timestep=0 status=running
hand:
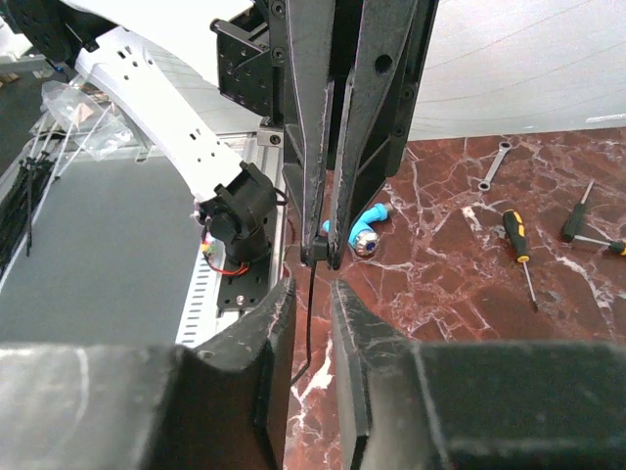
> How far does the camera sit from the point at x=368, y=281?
0.534 metres
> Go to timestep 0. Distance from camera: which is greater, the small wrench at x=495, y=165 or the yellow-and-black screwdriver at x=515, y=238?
The small wrench
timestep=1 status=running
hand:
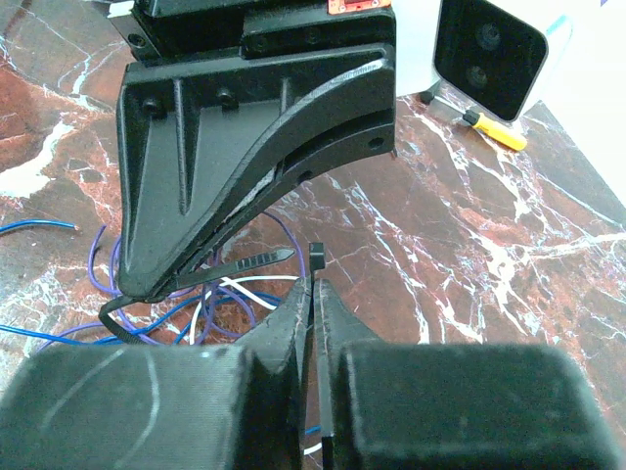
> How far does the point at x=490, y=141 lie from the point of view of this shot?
0.460 metres
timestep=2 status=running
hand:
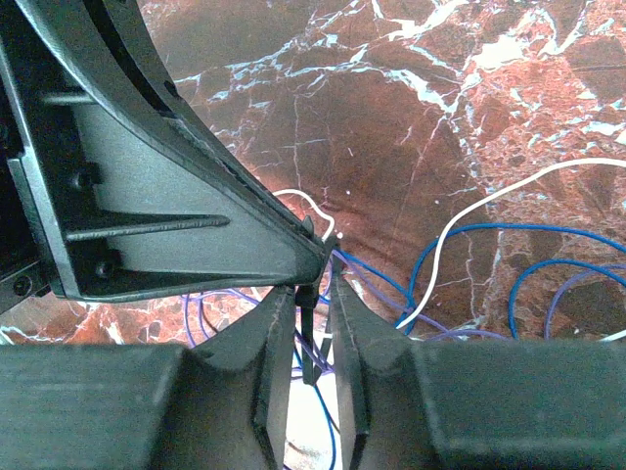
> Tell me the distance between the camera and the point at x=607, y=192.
0.164 metres
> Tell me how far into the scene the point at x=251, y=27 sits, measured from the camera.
0.260 metres
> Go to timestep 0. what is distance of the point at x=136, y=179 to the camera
0.731 metres
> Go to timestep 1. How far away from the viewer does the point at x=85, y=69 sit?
0.276 metres
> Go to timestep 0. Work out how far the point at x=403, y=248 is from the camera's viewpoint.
0.565 metres
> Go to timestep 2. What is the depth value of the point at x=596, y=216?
0.165 metres
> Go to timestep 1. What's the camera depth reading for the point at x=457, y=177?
0.382 metres
